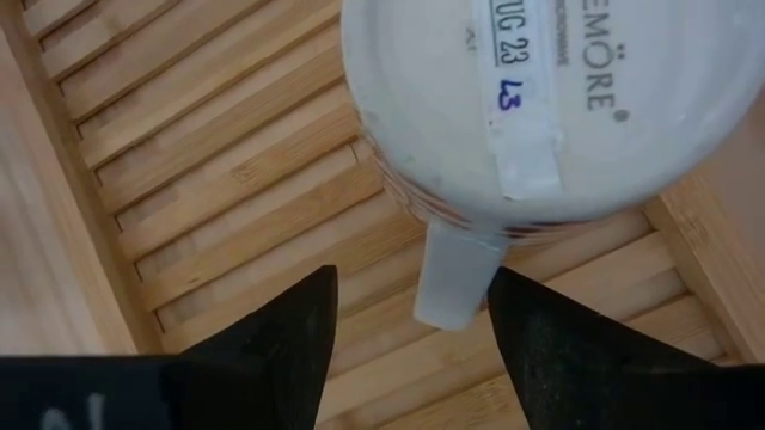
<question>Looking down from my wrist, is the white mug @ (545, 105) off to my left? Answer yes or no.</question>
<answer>no</answer>
